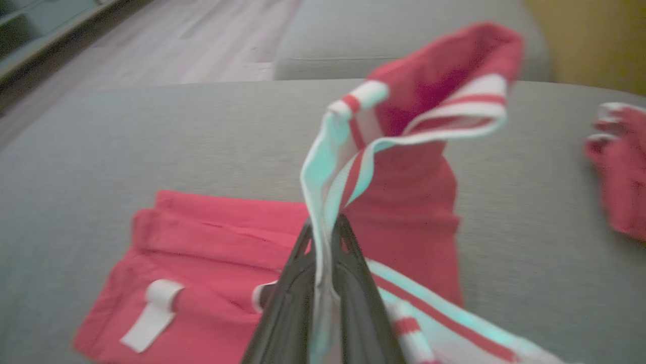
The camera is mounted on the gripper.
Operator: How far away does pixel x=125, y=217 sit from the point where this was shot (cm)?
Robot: 25.7 centimetres
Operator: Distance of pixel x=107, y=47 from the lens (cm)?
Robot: 157.4 centimetres
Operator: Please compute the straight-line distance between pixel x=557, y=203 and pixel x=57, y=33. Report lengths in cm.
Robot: 246.2 centimetres
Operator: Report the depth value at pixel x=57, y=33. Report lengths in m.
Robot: 1.427 metres
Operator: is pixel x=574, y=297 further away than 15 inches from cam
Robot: no
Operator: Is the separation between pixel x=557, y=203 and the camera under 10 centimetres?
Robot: no
